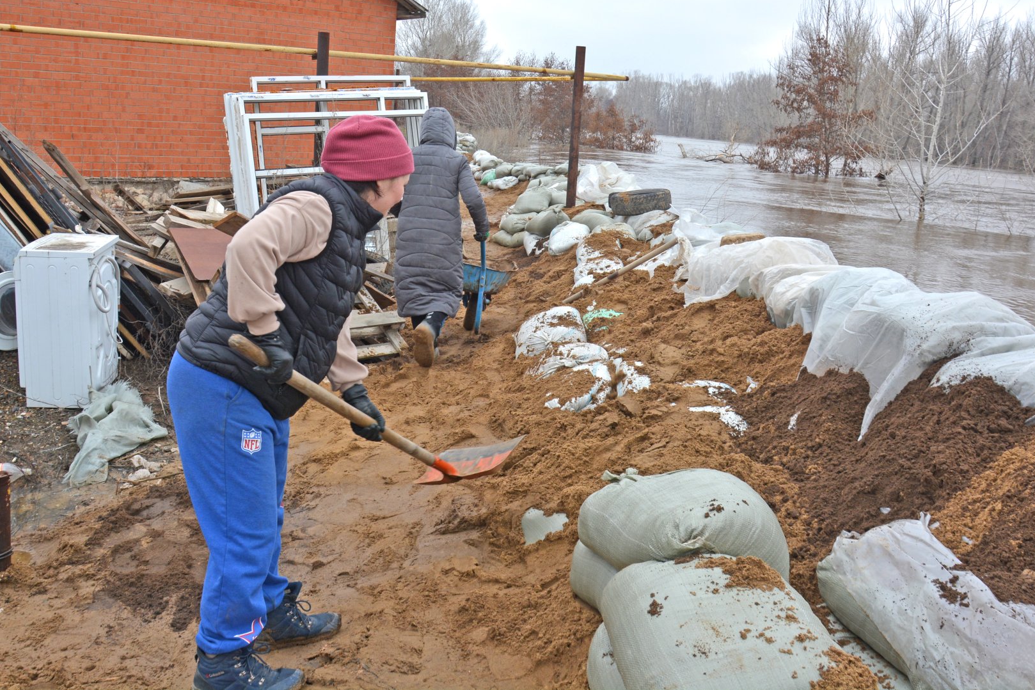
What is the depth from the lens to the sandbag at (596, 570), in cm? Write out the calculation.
Opposite edges: (576, 543), (616, 573)
True size parallel to the image plane ~ 15.3 cm
Apparent size = sqrt((616 - 576)**2 + (573 - 543)**2) = 50 px
Focal length ~ 800 px
Depth = focal length * true size / apparent size = 800 * 15.3 / 50 = 244.8 cm
